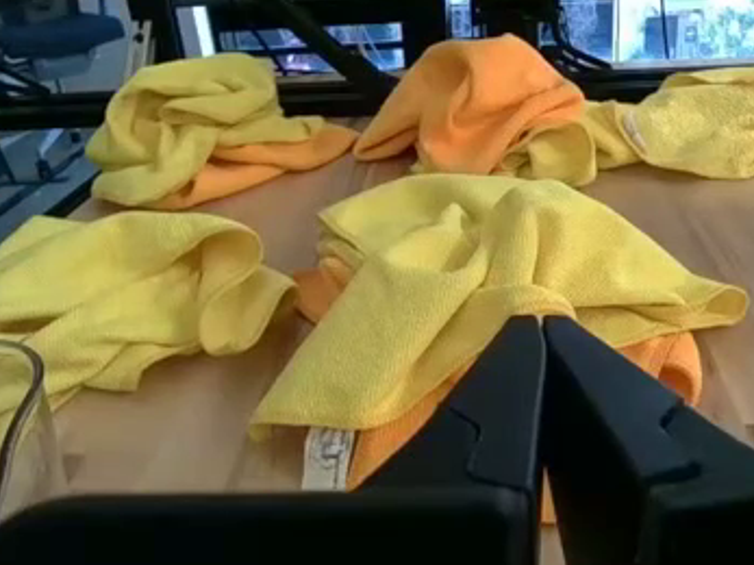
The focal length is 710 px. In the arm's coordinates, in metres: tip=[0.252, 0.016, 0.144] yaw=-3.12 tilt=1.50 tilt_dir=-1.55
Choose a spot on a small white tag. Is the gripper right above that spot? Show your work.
Small white tag: at (329, 444)
Spot straight below the gripper: below the image
Offset right in the image ≈ -0.082 m
Offset up in the image ≈ 0.145 m
Image right, in the arm's axes = (cos(yaw), sin(yaw)) = (cos(-3.12), sin(-3.12)) = (-1.000, -0.022)
Image up, in the arm's axes = (-sin(yaw), cos(yaw)) = (0.022, -1.000)
Move = offset right × image right + offset up × image up = -0.082 × (-1.000, -0.022) + 0.145 × (0.022, -1.000) = (0.085, -0.143) m
Target = tip + move = (0.252, 0.016) + (0.085, -0.143) = (0.337, -0.127) m
Distance to move = √(0.085² + (-0.143)²) = 0.166 m
Lined up (within 0.02 m)? 0.166 ≥ 0.02, so no
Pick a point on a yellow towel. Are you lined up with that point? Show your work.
Yellow towel: at (142, 287)
Spot straight below the gripper: below the image
Offset right in the image ≈ -0.203 m
Offset up in the image ≈ 0.247 m
Image right, in the arm's axes = (cos(yaw), sin(yaw)) = (cos(-3.12), sin(-3.12)) = (-1.000, -0.022)
Image up, in the arm's axes = (-sin(yaw), cos(yaw)) = (0.022, -1.000)
Move = offset right × image right + offset up × image up = -0.203 × (-1.000, -0.022) + 0.247 × (0.022, -1.000) = (0.208, -0.243) m
Target = tip + move = (0.252, 0.016) + (0.208, -0.243) = (0.460, -0.227) m
Distance to move = √(0.208² + (-0.243)²) = 0.320 m
Lined up (within 0.02 m)? 0.320 ≥ 0.02, so no
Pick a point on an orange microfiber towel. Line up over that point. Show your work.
Orange microfiber towel: at (483, 101)
Spot straight below the gripper: below the image
Offset right in the image ≈ -0.012 m
Offset up in the image ≈ 0.440 m
Image right, in the arm's axes = (cos(yaw), sin(yaw)) = (cos(-3.12), sin(-3.12)) = (-1.000, -0.022)
Image up, in the arm's axes = (-sin(yaw), cos(yaw)) = (0.022, -1.000)
Move = offset right × image right + offset up × image up = -0.012 × (-1.000, -0.022) + 0.440 × (0.022, -1.000) = (0.022, -0.440) m
Target = tip + move = (0.252, 0.016) + (0.022, -0.440) = (0.274, -0.424) m
Distance to move = √(0.022² + (-0.440)²) = 0.441 m
Already lined up (within 0.02 m)? 0.441 ≥ 0.02, so no
